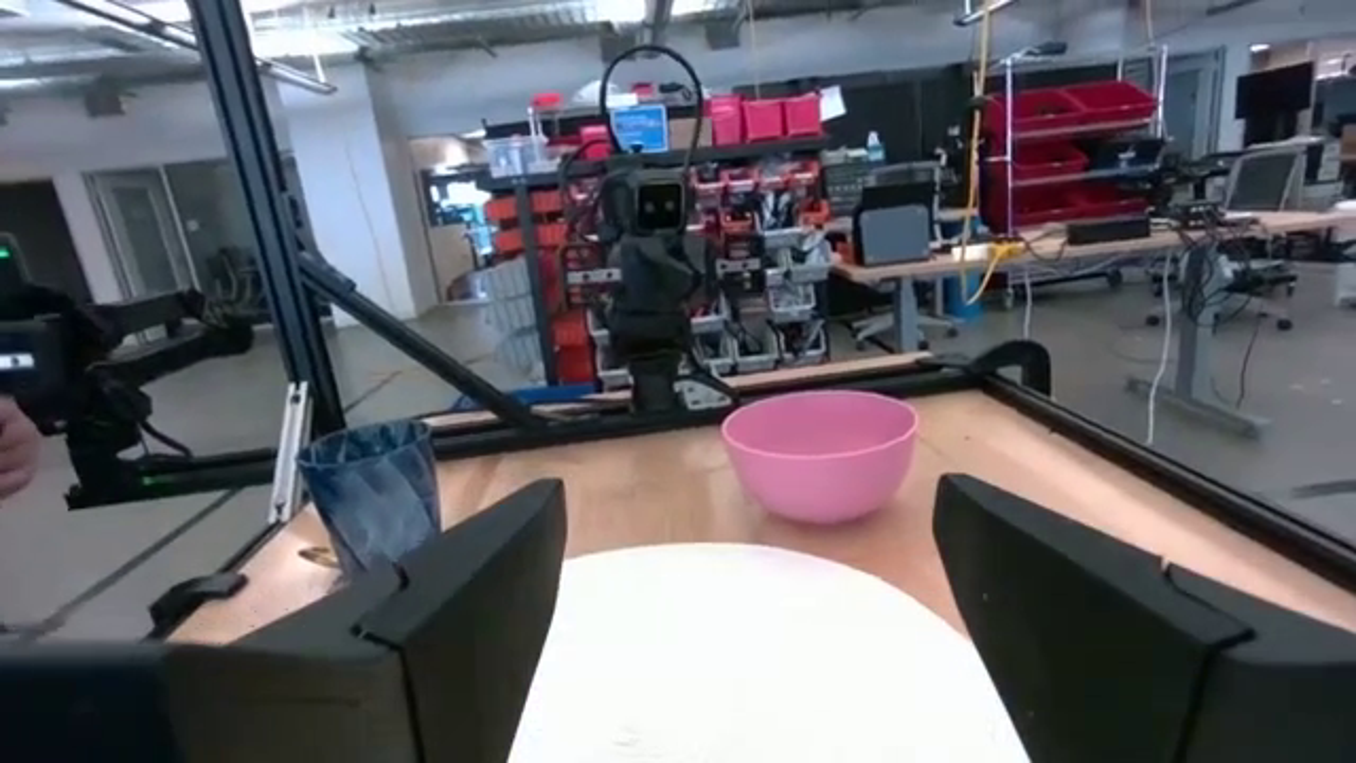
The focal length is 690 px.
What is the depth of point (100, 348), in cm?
68.7
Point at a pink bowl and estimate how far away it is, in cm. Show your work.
Location: (835, 473)
Edge pixels: (729, 456), (912, 456)
Span in the image = 912 - 729 = 183 px
Actual span ≈ 12.8 cm
Depth = focal length · actual span / span in the image = 690 · 12.8 / 183 = 48.3 cm
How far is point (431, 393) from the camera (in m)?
3.730
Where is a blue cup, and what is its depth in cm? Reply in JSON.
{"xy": [365, 467], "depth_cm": 44.7}
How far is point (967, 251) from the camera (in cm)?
235.0
